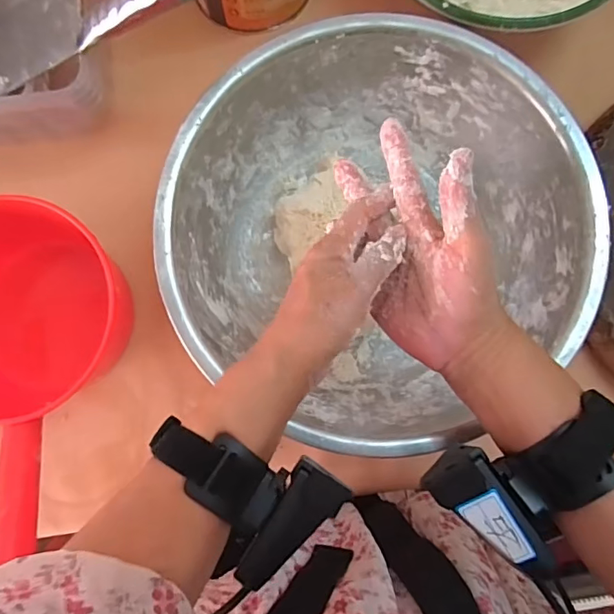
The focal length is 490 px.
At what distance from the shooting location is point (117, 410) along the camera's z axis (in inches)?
18.34

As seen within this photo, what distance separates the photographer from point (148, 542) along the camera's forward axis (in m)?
0.234

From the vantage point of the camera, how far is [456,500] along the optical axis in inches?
11.11

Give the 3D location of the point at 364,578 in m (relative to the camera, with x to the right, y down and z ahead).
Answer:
(0.035, 0.169, 0.311)

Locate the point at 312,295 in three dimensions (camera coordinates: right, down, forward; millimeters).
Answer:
(3, -7, 285)

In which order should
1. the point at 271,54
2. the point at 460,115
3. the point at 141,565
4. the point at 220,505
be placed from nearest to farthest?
the point at 141,565
the point at 220,505
the point at 271,54
the point at 460,115

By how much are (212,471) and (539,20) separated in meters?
0.431

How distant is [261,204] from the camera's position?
19.13 inches

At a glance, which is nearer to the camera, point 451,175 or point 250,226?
point 451,175

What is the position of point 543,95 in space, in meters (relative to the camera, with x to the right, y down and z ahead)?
(0.188, -0.168, 0.393)

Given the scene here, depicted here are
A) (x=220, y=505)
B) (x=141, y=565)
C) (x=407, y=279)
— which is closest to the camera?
(x=141, y=565)

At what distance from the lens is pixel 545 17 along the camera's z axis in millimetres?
407

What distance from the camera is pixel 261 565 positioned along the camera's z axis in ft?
0.893

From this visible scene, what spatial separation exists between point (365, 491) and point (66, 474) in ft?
0.918

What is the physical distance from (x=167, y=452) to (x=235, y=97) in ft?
0.936

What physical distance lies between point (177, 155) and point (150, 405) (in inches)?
9.12

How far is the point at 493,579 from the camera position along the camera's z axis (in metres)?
0.342

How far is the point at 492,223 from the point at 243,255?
243 mm

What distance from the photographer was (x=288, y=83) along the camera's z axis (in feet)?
1.400

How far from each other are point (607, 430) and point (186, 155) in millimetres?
339

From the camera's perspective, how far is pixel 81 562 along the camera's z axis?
0.209 meters

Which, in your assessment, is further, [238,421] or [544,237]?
[544,237]

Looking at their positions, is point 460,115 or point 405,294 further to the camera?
point 460,115
